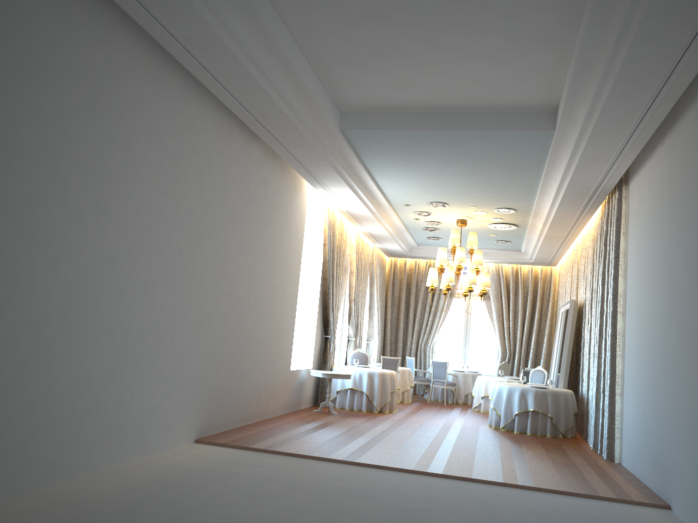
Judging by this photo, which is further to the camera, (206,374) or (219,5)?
(206,374)

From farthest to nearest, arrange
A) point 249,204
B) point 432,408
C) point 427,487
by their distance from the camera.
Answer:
1. point 432,408
2. point 249,204
3. point 427,487

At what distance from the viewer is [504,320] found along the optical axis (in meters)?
17.6

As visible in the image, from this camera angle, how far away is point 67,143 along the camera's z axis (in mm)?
5004

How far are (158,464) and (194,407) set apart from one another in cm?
131

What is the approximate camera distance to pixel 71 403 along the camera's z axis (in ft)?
17.2

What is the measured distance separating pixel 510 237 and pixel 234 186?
29.4 feet

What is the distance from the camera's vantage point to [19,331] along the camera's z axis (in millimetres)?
4609

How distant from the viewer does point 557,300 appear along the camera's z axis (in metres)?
17.0

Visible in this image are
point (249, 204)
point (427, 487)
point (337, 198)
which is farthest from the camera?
point (337, 198)

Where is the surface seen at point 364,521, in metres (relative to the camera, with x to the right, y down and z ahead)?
(0.12, 2.08, 4.83)

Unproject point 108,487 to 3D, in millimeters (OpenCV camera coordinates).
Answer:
(-2049, 1927, 5154)

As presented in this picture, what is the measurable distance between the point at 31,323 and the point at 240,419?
4.57 metres

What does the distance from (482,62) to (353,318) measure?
8990 millimetres

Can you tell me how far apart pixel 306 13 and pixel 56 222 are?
10.2 feet

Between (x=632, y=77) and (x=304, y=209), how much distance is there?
6.54m

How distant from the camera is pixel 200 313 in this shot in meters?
7.43

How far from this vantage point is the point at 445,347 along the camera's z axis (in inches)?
971

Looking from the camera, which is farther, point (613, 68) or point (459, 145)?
point (459, 145)

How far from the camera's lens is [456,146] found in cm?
878

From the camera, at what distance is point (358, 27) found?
20.3ft

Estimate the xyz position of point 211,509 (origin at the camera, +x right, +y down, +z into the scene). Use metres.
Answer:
(-1.09, 1.97, 4.80)

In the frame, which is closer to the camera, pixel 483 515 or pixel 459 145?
pixel 483 515
